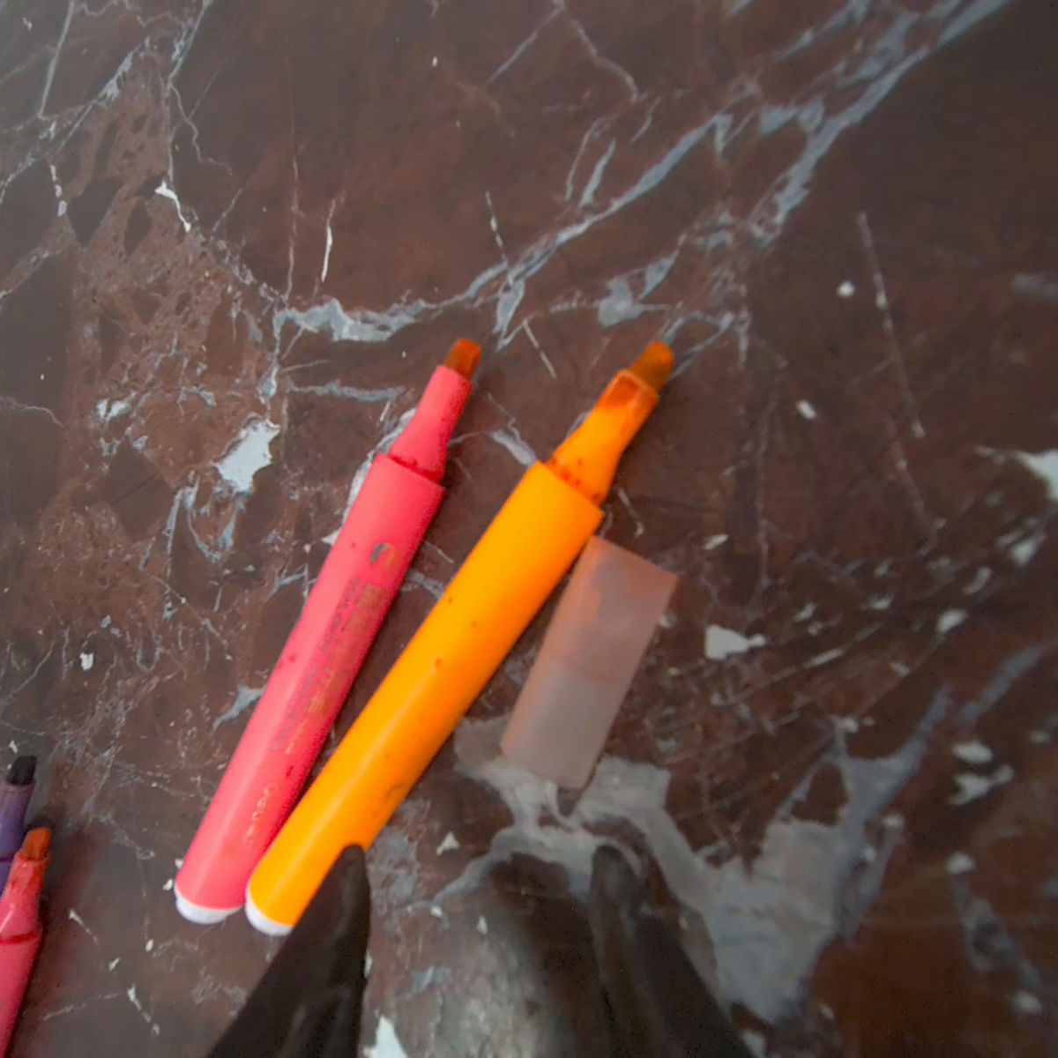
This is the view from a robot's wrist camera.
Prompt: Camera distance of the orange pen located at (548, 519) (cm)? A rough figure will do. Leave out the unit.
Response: 10

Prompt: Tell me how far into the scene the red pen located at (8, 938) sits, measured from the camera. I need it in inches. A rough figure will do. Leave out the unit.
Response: 6

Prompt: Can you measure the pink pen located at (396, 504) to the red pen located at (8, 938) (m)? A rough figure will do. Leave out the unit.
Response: 0.15

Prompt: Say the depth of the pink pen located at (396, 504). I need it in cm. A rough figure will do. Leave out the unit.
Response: 11

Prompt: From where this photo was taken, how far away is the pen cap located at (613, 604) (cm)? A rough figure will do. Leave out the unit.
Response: 10

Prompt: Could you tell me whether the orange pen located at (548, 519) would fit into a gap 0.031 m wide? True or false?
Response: True

